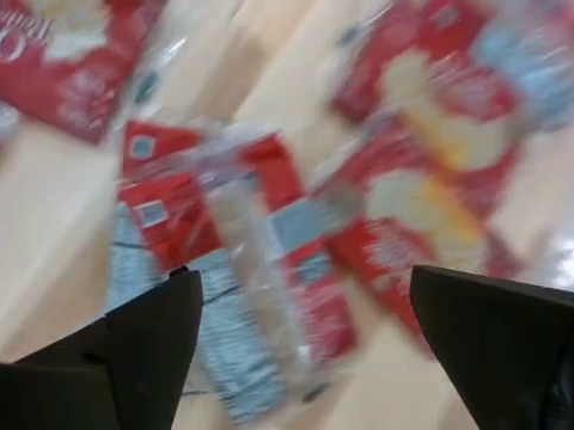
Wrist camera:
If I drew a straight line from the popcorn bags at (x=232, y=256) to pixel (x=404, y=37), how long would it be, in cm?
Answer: 21.9cm.
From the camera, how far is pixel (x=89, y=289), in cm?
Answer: 25.3cm.
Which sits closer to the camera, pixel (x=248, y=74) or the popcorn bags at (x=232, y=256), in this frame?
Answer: The popcorn bags at (x=232, y=256).
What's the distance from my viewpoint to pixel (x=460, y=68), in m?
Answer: 0.317m.
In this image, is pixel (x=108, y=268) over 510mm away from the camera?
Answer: No.
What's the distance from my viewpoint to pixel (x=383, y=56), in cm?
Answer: 30.5cm.
